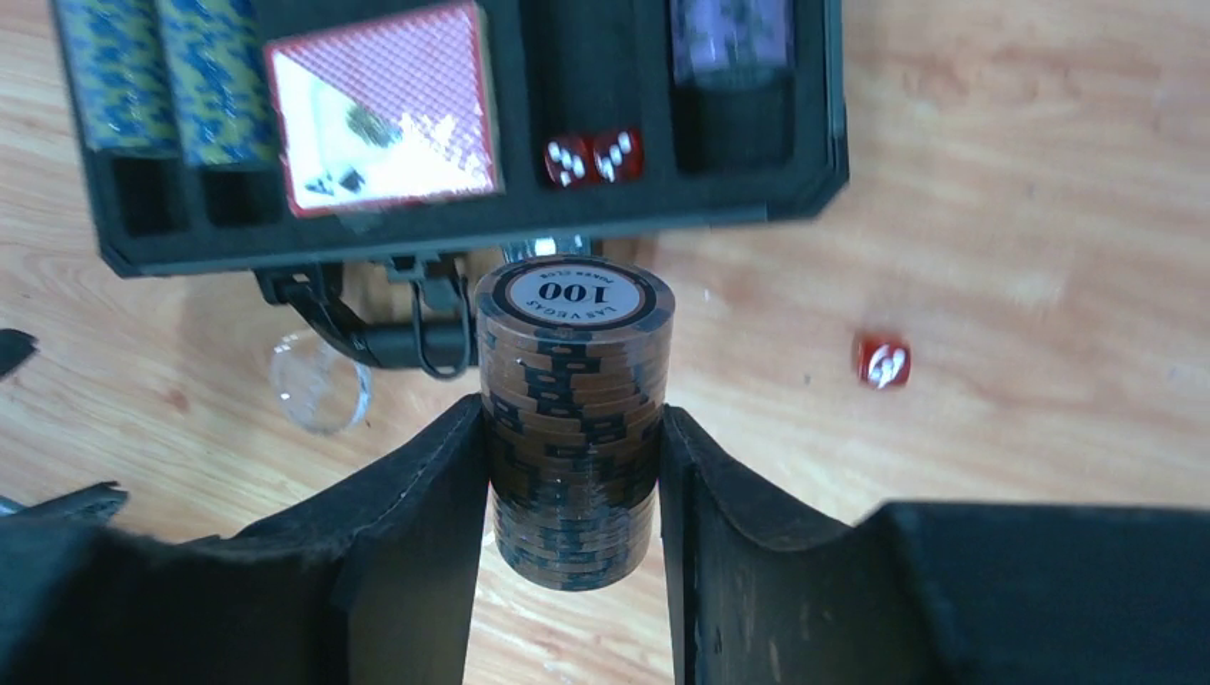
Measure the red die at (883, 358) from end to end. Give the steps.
Actual span ≈ 2.1 cm
Edges: (883, 336), (883, 388)
Apparent span = 388 − 336 = 52 px
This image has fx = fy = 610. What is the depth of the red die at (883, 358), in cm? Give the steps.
Distance from the camera = focal length × actual span / apparent span = 610 × 2.1 / 52 = 24.6 cm
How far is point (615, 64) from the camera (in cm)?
23.2
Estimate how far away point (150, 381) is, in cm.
36.1
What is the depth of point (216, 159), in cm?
24.3
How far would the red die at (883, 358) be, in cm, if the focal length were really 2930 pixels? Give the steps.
Distance from the camera = focal length × actual span / apparent span = 2930 × 2.1 / 52 = 118.3 cm
